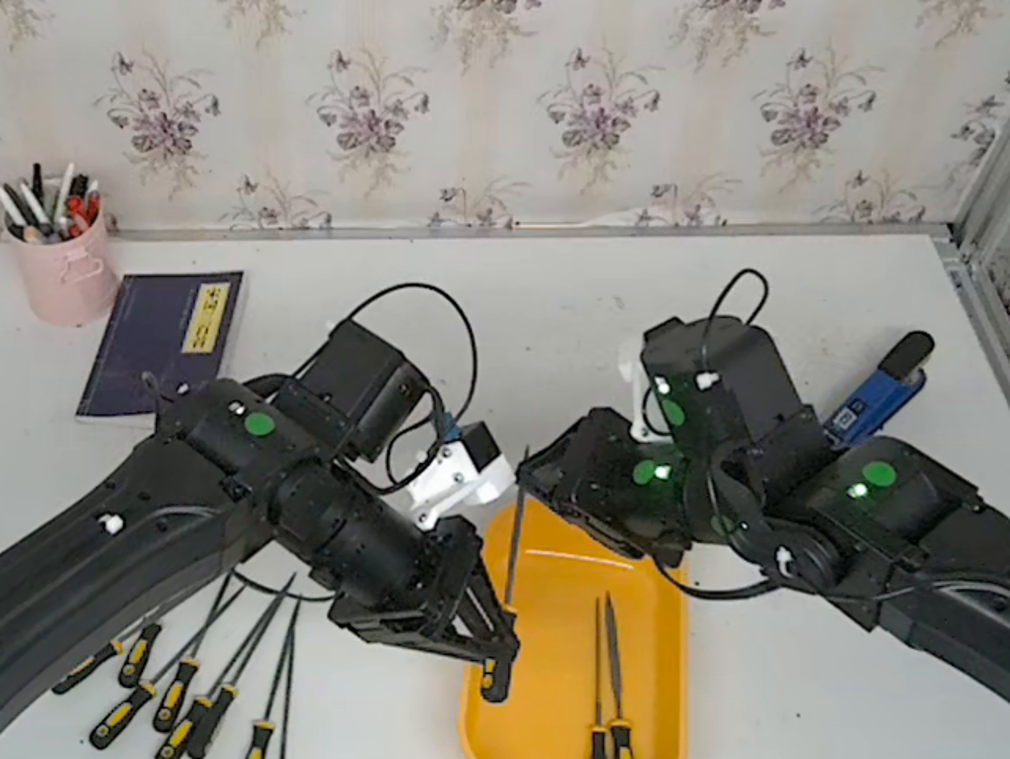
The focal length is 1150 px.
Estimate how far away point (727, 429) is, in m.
0.591
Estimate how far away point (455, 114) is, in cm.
116.1
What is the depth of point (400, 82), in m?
1.144
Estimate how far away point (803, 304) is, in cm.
118.0
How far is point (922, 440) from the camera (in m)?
1.083
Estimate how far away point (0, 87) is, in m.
1.113
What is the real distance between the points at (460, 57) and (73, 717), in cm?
68.6
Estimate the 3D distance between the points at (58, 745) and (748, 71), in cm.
87.2
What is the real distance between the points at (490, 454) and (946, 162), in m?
0.765
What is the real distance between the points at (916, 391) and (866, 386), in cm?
7.7
